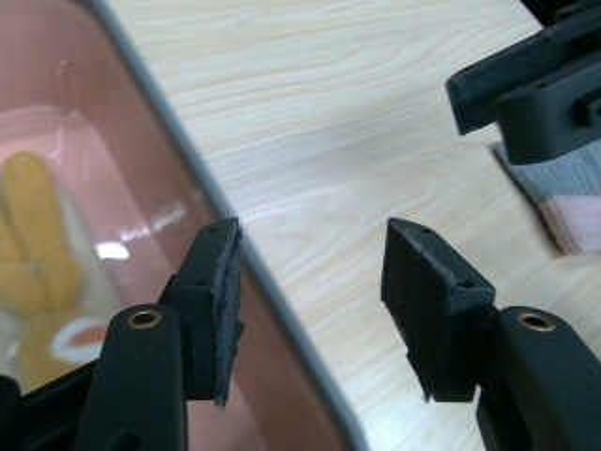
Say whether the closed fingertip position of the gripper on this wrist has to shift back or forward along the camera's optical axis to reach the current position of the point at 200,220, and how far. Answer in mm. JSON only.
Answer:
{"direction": "forward", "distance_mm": 58}

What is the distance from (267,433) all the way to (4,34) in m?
0.234

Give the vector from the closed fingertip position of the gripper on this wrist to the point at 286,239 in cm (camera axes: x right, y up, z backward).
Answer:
(-1.3, -0.2, -15.0)

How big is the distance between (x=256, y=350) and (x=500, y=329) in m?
0.125

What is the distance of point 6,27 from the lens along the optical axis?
185 millimetres

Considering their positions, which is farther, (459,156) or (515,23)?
(515,23)

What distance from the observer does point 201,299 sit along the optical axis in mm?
72

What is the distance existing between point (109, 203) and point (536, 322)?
21.8 cm

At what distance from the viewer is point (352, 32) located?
0.377 metres

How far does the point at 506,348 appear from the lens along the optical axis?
6.5cm

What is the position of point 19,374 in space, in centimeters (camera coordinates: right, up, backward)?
(-10.3, -5.5, -14.3)

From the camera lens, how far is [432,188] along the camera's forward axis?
33.2 cm

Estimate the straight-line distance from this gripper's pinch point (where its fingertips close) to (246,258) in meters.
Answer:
0.045

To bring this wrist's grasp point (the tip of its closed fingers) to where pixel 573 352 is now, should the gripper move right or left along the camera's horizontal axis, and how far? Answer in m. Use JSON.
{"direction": "right", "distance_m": 0.036}

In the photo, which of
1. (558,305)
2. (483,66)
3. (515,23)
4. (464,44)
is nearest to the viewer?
(483,66)

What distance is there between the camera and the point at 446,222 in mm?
322

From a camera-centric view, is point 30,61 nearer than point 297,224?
Yes

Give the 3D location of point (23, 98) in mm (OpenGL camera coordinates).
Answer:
(-158, 72, -223)

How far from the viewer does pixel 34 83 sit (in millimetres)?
218

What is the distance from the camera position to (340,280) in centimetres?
26.7

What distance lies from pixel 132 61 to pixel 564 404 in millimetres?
181

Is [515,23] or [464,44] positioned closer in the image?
[464,44]

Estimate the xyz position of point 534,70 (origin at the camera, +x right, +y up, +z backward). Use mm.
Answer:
(90, 60, -162)

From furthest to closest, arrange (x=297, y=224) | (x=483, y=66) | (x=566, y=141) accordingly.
(x=297, y=224) → (x=483, y=66) → (x=566, y=141)

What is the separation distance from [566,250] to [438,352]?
1.073 ft

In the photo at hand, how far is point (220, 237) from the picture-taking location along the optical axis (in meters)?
0.092

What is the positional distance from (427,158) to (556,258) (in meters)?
0.137
